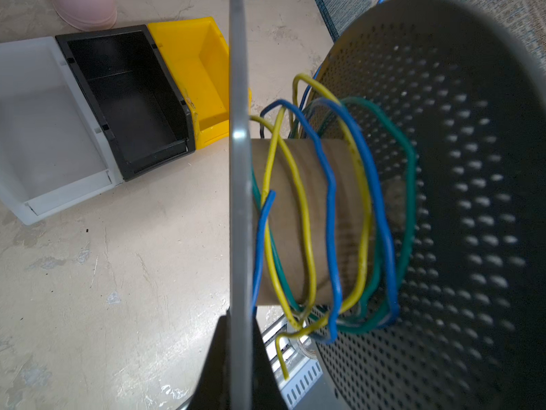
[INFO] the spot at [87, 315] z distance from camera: 28.2 centimetres
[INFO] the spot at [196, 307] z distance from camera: 36.2 centimetres
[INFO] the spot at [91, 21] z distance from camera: 32.0 centimetres
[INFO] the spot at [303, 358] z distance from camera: 45.2 centimetres
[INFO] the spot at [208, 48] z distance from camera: 40.7 centimetres
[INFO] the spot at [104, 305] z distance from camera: 29.4 centimetres
